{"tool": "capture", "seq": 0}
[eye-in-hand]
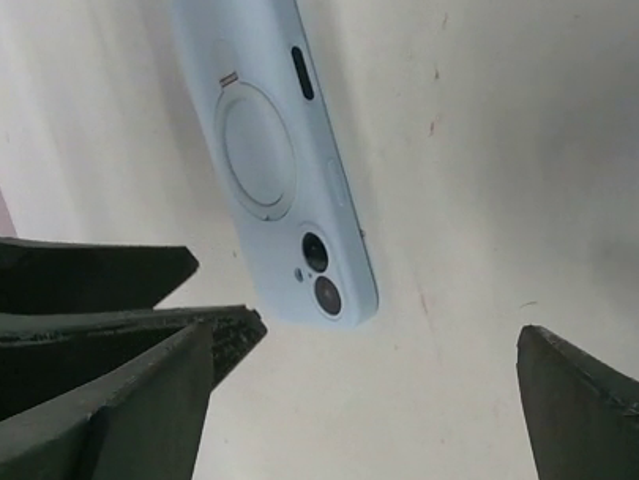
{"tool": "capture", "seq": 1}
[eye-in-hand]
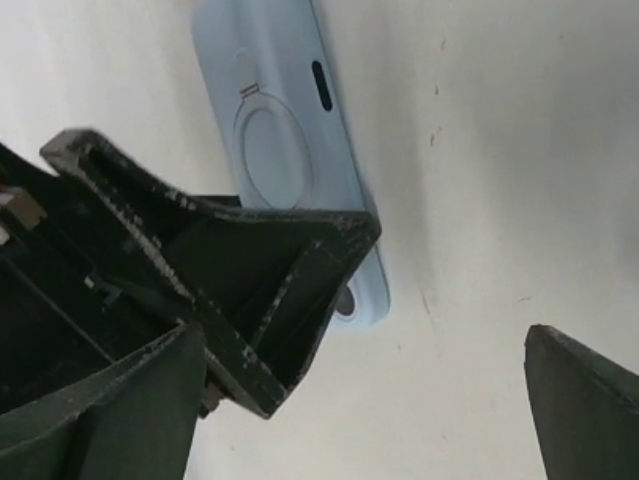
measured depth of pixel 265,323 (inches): 8
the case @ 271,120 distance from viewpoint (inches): 11
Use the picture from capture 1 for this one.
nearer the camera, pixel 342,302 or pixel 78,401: pixel 78,401
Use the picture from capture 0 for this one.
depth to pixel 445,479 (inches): 10
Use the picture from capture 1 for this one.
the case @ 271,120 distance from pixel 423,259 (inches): 4
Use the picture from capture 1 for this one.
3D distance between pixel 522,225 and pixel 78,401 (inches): 6
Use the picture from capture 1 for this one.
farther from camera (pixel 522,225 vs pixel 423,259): pixel 423,259
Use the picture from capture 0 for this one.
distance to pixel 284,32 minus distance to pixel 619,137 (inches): 3
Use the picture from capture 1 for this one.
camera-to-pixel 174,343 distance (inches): 5
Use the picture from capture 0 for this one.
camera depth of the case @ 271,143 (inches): 10
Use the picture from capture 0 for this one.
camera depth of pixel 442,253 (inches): 8
